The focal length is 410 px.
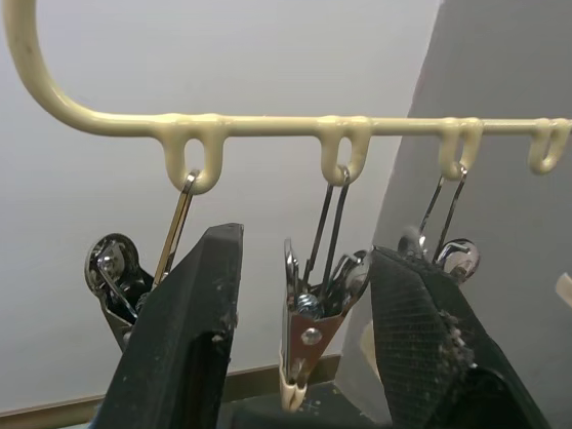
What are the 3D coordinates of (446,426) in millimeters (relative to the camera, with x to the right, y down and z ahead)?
(26, 35, 64)

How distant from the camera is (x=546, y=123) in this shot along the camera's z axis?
146 millimetres

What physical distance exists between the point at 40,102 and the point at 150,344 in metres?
0.06

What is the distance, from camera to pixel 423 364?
0.07m

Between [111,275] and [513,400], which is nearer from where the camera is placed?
[513,400]

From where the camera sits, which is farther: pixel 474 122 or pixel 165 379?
pixel 474 122

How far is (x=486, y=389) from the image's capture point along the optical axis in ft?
0.20

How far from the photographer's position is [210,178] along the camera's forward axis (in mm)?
141

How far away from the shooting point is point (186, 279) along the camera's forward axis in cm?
7.5

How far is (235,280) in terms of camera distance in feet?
0.25

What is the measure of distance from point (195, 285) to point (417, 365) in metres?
0.04

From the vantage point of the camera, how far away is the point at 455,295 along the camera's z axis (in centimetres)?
7.7

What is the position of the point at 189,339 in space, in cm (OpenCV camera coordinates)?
(-1.5, 2.0, 6.2)

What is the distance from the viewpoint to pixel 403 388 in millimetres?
75

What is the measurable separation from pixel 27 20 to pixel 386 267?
88 millimetres

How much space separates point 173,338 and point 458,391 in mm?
46

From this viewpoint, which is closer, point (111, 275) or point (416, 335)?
point (416, 335)
